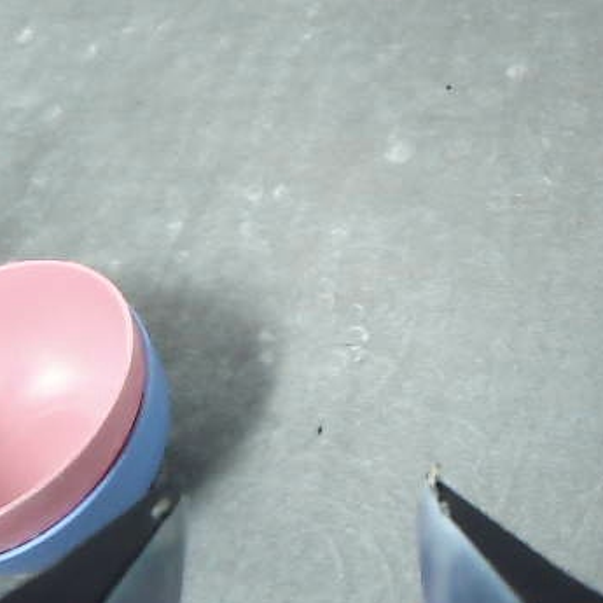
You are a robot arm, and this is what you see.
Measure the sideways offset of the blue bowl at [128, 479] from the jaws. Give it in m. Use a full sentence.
The left/right displacement of the blue bowl relative to the tool tip is 0.073 m to the left.

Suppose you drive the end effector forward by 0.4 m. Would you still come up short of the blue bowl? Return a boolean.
false

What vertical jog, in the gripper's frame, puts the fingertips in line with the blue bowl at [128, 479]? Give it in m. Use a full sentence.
The up/down offset of the blue bowl at [128, 479] from the tool axis, in the gripper frame, is 0.098 m down.

